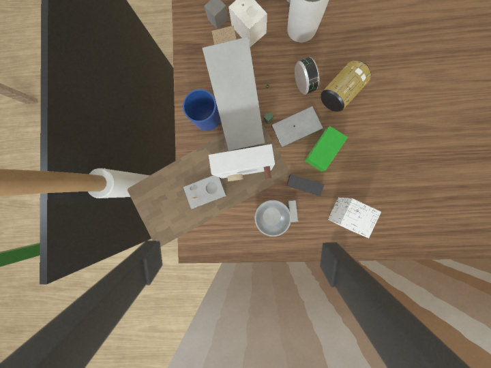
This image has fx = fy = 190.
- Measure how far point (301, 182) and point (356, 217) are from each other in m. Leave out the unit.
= 0.158
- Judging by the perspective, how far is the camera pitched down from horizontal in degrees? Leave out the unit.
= 85
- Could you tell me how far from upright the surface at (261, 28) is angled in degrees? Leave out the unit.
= 0
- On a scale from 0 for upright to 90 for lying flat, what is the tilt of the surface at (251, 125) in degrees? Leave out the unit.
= 58
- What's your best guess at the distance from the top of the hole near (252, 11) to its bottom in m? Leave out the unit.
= 0.007
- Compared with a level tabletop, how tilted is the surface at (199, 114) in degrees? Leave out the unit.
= 1
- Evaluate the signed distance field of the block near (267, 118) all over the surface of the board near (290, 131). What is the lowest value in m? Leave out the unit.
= 0.012
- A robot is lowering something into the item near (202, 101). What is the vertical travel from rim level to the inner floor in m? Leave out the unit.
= 0.075
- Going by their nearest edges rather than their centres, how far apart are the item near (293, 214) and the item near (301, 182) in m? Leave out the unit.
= 0.032
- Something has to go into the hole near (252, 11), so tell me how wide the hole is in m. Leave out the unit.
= 0.032
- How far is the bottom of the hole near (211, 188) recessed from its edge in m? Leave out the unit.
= 0.010
